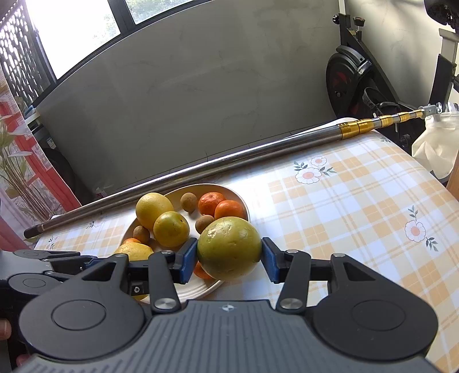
Between the long metal pole at (171, 182) and the cream round ceramic plate at (196, 288), how far is it in millimetres? No need to be exact. Don't use digits.
Answer:
Two hundred twenty-three millimetres
What's the distance to the cream round ceramic plate from the camera position in millimetres? No need to be exact. Don't use digits.
Answer:
Two hundred twenty millimetres
Can you tell whether the round greenish-yellow citrus fruit at (230, 242) is broader than 20 millimetres? Answer yes or no.
Answer:
Yes
Camera-to-long metal pole range in millimetres? No need to be exact. Don't use digits.
Answer:
Three hundred ninety-one millimetres
